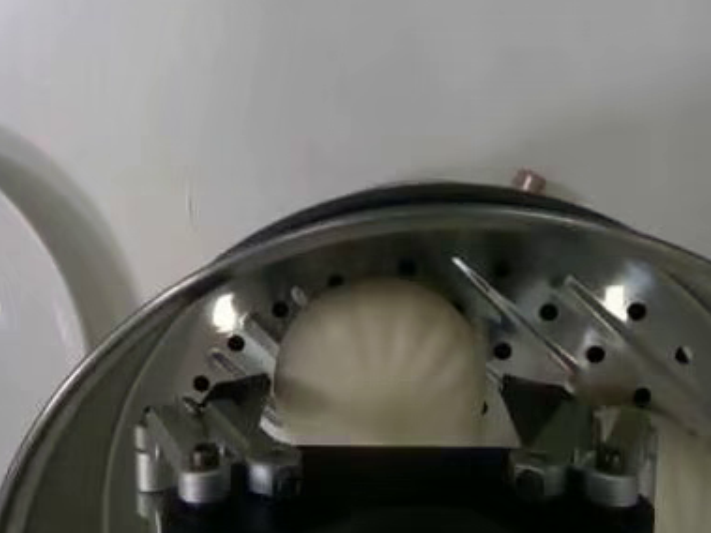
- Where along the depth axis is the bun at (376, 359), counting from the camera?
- Somewhere near 229 millimeters.
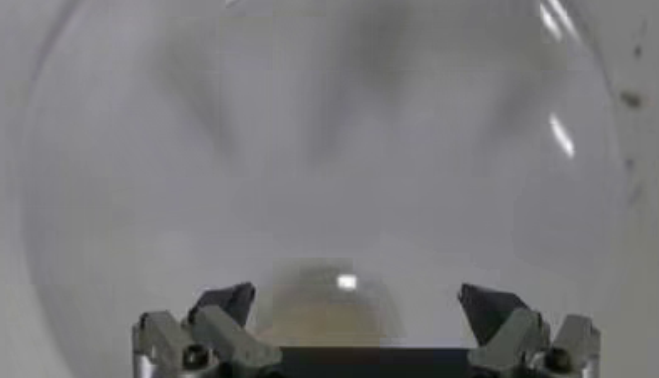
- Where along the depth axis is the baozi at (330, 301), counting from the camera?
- Somewhere near 314 millimeters.
